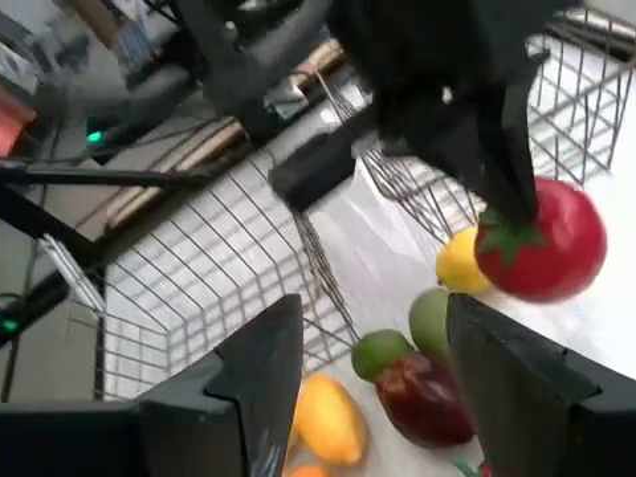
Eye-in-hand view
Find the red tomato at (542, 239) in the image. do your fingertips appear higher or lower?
lower
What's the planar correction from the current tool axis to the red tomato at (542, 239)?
right by 100 millimeters, then down by 22 millimeters
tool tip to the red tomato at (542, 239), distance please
approx 153 millimeters
